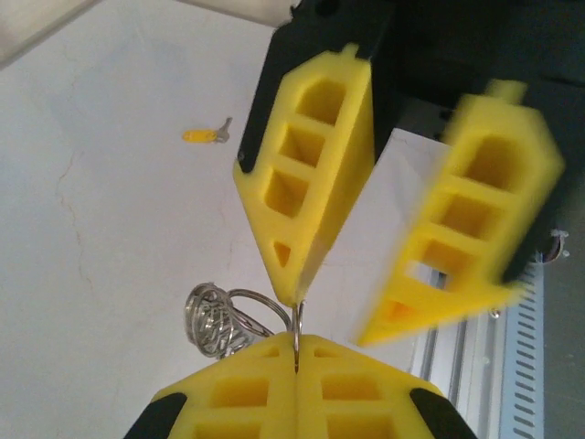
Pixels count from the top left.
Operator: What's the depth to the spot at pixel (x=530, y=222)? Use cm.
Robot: 7.0 cm.
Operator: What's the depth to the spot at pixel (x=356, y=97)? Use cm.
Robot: 8.2 cm.
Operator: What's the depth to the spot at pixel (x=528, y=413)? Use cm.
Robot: 34.2 cm.
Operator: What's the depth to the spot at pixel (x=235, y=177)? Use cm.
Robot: 9.4 cm.
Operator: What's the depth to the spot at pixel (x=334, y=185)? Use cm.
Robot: 8.6 cm.
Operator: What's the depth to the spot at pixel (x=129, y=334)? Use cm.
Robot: 36.2 cm.
